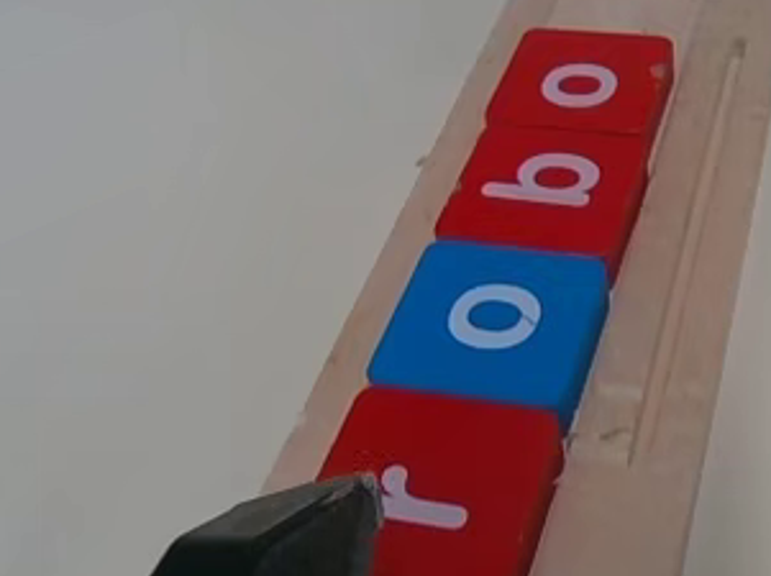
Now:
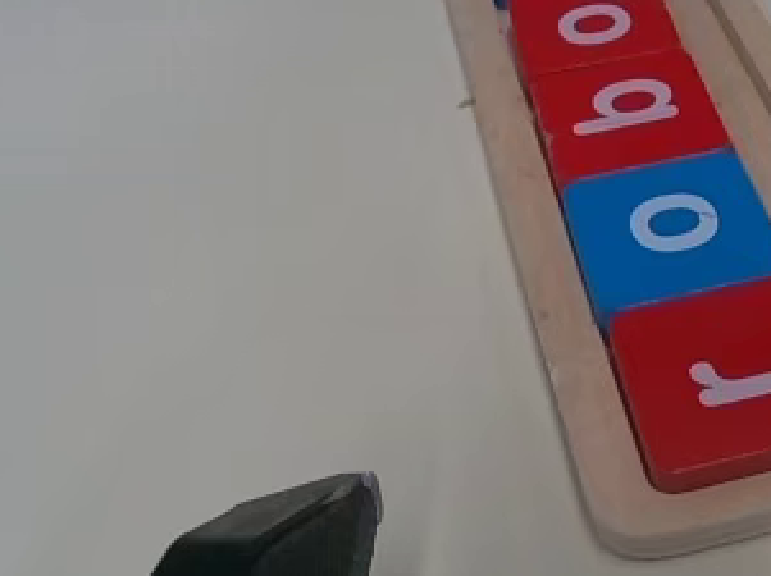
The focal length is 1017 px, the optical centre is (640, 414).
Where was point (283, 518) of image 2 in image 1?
on the gripper
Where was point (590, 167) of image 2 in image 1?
[468, 231]
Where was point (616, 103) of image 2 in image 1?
[539, 174]
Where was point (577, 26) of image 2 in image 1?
[561, 83]
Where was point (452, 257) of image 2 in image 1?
[324, 271]
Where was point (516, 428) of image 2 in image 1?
[255, 458]
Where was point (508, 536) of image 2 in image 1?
hidden
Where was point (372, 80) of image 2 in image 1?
[382, 76]
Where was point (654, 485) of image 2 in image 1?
hidden
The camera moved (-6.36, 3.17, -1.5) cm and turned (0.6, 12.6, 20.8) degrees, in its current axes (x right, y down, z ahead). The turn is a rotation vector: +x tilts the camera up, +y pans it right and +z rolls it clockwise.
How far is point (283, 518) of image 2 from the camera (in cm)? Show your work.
In image 1: it moves with the camera, so can't triangulate
Depth by eye ≈ 8.4 cm
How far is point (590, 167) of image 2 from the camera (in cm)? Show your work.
In image 1: (468, 231)
Lens distortion: small
Corrected for the turn = (468, 231) rotated by (-0.6, -12.6, -20.8) degrees = (173, 349)
Disparity in x = 173 − 590 = -417 px
Pixels from centre = 173 − 640 = -467 px
Depth = (focal length × move right − pixels from centre × move ahead) / disparity = (1017 × (-6.36) − (-467) × (-1.5)) / (-417) = (-6468.12 − 700.5) / (-417) = -7168.62 / (-417) = 17.2 cm
